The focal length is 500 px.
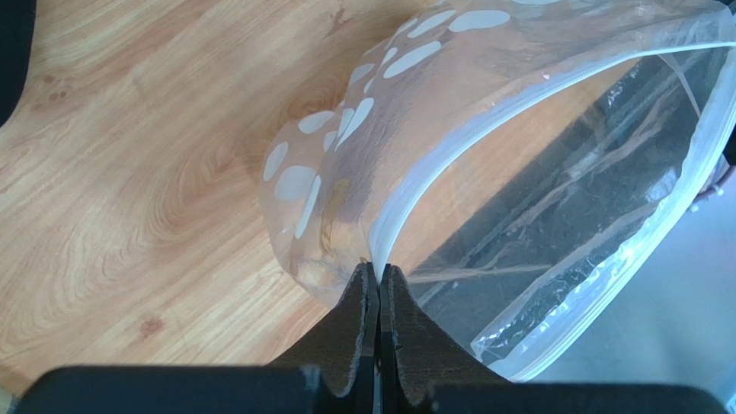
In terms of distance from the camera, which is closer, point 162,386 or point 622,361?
point 162,386

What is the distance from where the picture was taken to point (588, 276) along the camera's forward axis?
183mm

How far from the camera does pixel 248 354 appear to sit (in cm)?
39.3

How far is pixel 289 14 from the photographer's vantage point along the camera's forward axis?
360 mm

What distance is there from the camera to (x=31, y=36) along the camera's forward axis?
27.8 centimetres

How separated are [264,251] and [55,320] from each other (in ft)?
0.481

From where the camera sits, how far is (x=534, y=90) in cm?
14.2

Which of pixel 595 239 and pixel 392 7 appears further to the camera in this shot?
pixel 392 7

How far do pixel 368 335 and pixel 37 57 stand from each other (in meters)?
0.317

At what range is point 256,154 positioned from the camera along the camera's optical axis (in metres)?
0.369

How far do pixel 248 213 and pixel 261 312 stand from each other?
3.18 inches

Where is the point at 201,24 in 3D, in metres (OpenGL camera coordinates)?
(-0.113, 0.124, -0.339)

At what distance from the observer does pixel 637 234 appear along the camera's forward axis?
7.17 inches

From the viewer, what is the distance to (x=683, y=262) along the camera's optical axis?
574 millimetres

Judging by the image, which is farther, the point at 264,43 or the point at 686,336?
the point at 686,336

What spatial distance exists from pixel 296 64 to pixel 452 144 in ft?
0.859

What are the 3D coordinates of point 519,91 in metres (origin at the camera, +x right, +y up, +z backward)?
(0.044, 0.033, -0.142)

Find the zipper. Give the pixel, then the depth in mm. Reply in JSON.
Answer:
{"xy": [528, 97], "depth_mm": 140}
